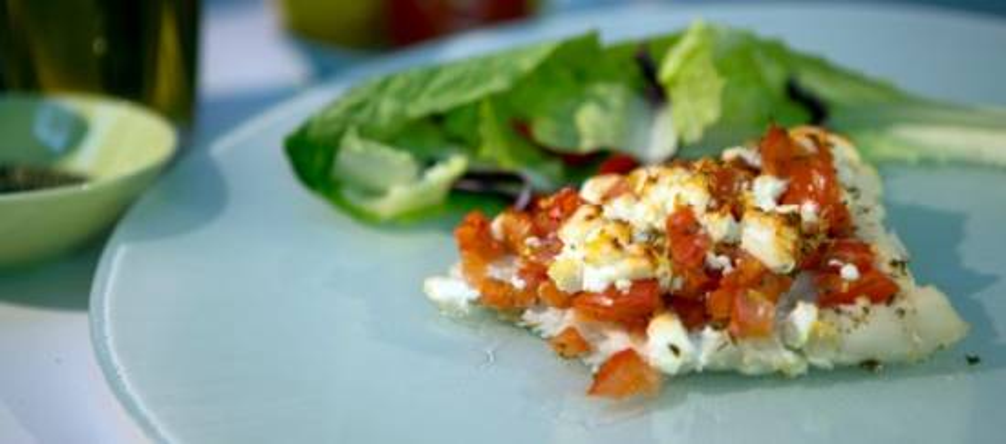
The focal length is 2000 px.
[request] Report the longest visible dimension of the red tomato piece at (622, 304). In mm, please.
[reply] That's around 18 millimetres.
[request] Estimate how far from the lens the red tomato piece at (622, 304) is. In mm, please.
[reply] Roughly 416 millimetres from the viewpoint.
